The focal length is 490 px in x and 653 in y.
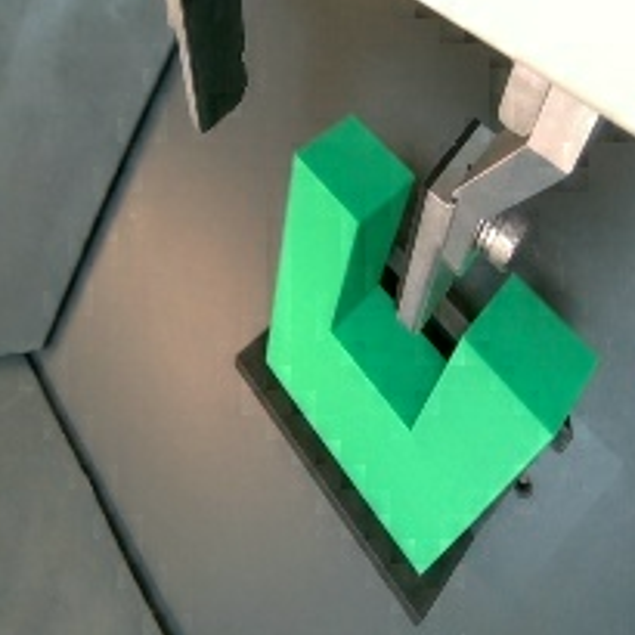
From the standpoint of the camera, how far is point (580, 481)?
21.1cm

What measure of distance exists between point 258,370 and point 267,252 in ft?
0.19

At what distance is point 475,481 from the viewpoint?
0.16 meters

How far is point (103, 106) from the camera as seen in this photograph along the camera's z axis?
297 millimetres

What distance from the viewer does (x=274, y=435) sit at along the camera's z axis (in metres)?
0.27

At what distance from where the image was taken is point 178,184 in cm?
30.0

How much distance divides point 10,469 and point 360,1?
320 millimetres

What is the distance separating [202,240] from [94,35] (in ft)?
0.38

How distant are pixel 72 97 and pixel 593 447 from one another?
12.48 inches

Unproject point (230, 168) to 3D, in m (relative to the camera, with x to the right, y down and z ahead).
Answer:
(-0.052, -0.067, 0.283)

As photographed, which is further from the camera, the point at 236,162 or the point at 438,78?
the point at 236,162

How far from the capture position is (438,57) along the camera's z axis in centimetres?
23.3

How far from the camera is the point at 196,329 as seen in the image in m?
0.29

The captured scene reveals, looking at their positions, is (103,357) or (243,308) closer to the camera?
(243,308)

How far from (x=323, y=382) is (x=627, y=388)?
0.12 m

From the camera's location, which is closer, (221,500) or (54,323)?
(221,500)

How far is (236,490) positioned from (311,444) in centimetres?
7.9

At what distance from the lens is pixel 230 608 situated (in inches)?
11.21

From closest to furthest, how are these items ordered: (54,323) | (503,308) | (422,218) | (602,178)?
(422,218)
(503,308)
(602,178)
(54,323)

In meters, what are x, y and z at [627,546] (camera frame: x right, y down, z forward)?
(0.124, 0.069, 0.204)

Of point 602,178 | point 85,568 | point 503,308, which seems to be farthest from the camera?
point 85,568

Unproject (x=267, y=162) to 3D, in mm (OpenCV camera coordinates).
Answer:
(-28, -66, 272)

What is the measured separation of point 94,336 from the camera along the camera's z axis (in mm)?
333
